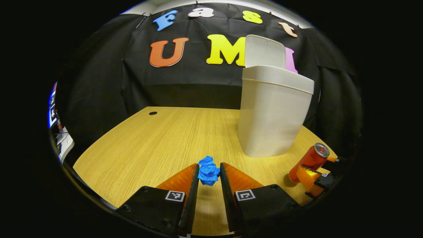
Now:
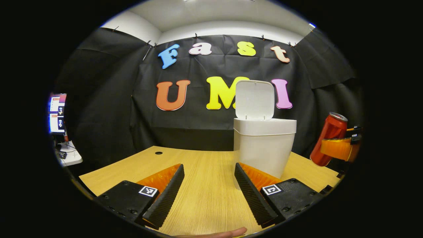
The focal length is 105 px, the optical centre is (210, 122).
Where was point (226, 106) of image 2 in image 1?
[229, 62]
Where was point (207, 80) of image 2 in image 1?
[208, 37]
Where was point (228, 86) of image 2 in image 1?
[232, 44]
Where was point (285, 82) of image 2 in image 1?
[292, 51]
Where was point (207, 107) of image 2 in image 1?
[207, 61]
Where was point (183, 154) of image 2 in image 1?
[180, 112]
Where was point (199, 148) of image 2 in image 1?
[197, 107]
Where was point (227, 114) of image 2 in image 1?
[229, 69]
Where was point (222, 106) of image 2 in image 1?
[224, 62]
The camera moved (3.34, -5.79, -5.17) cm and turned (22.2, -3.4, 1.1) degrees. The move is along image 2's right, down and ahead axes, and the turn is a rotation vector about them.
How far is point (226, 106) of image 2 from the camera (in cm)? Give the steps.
In image 1: (229, 62)
Lens distortion: too large to triangulate
Depth by eye ≈ 72.2 cm
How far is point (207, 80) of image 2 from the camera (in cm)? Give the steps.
In image 1: (208, 37)
Lens distortion: too large to triangulate
Depth by eye ≈ 73.1 cm
